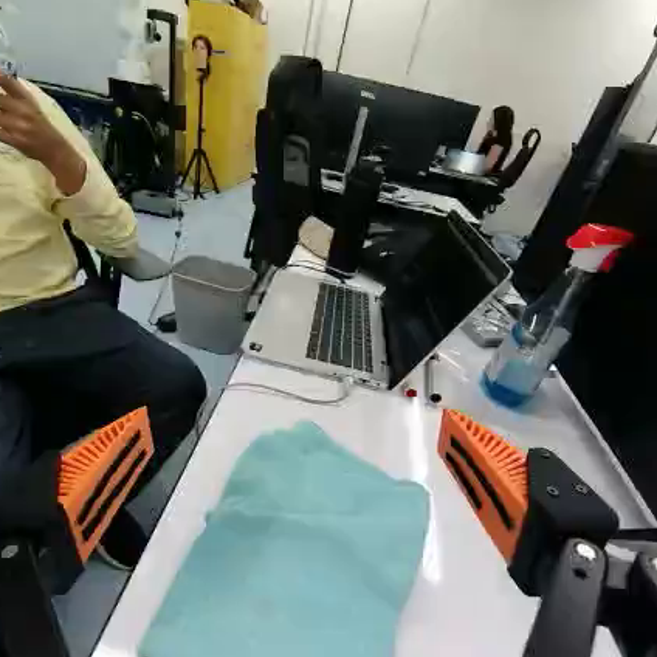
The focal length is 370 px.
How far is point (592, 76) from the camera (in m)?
3.436
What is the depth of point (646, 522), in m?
0.421
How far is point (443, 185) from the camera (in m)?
3.226
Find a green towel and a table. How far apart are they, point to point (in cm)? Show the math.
Green towel: at (290, 569), depth ≈ 28.5 cm
Table: at (470, 603), depth ≈ 31.6 cm
Gap across the image ≈ 16.3 cm
Depth gap = 31.6 − 28.5 = 3.1 cm
Straight-line distance = √(gap across the image² + depth gap²) = √(16.3² + 3.1²) = 16.6 cm
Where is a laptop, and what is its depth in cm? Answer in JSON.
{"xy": [340, 327], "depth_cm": 63.8}
